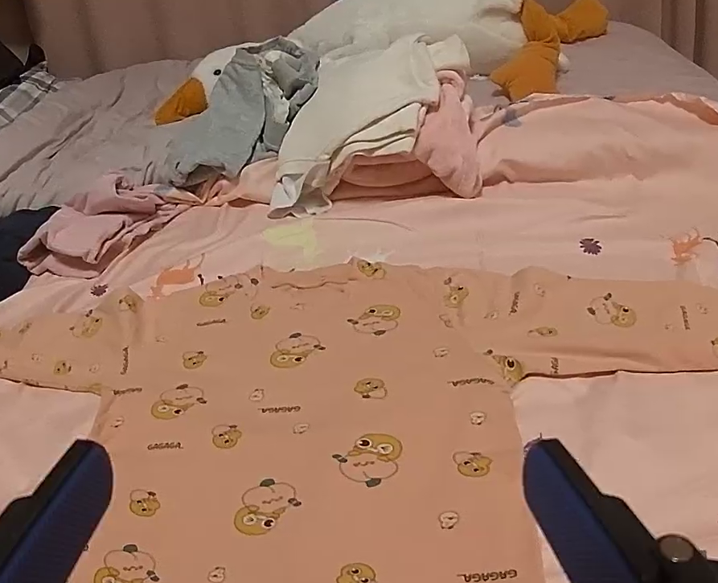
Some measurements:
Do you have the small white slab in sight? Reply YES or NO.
NO

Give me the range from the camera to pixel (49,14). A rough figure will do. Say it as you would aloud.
one hundred twenty-three centimetres

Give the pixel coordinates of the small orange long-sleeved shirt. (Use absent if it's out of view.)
(313,445)

